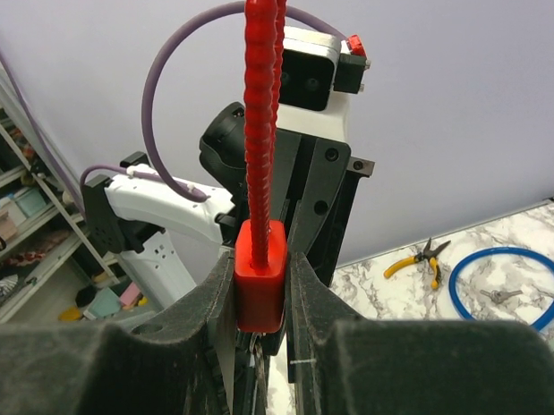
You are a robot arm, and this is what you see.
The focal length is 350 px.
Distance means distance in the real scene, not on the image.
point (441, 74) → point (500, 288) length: 16.4 inches.
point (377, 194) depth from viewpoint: 31.5 inches.
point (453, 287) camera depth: 24.9 inches.
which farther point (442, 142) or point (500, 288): Point (442, 142).
